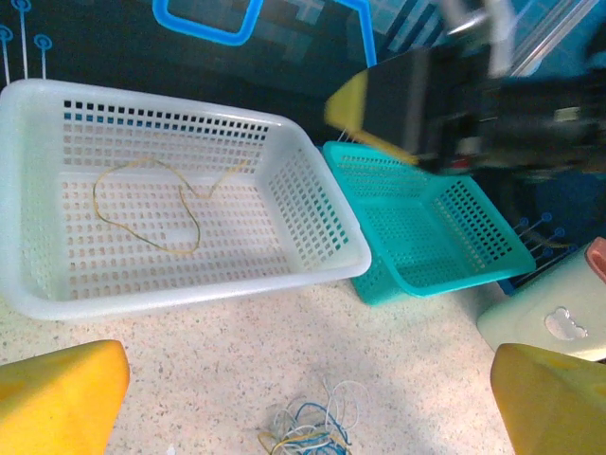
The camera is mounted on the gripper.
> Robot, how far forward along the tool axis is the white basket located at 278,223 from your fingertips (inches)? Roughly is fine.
16 in
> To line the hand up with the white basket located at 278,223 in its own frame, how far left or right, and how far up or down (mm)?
44 mm to the left, 164 mm down
